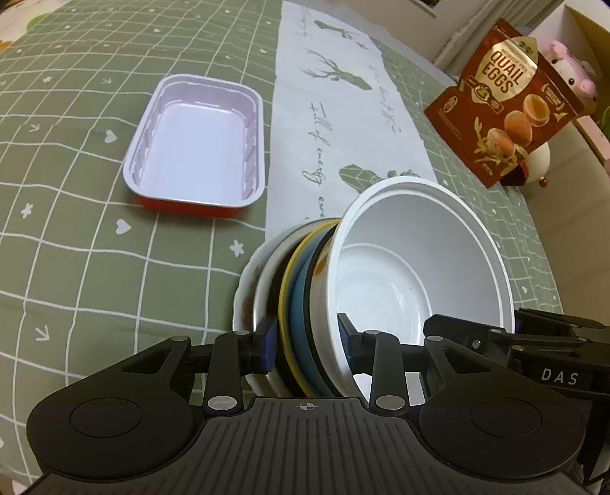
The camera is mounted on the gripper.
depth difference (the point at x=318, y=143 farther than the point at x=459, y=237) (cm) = 16
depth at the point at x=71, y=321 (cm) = 14
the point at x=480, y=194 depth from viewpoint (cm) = 53
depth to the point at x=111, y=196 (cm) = 19
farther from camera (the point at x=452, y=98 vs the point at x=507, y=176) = point at x=507, y=176
